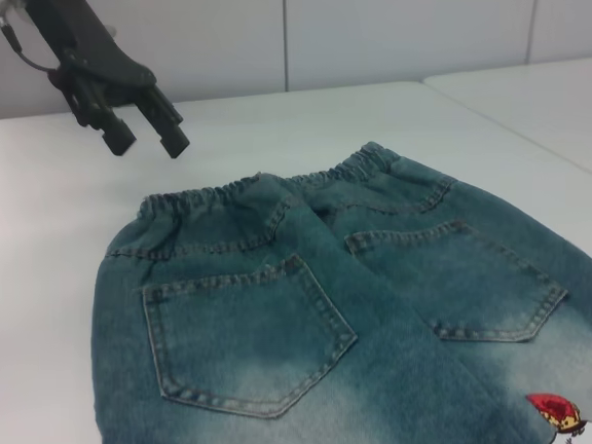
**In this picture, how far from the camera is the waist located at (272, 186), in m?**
0.520 m

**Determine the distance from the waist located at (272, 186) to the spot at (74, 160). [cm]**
24.1 cm

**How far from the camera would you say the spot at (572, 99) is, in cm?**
80.1 cm

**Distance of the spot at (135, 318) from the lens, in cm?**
40.4 cm

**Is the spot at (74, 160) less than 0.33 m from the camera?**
no

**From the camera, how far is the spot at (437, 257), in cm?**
45.8 cm

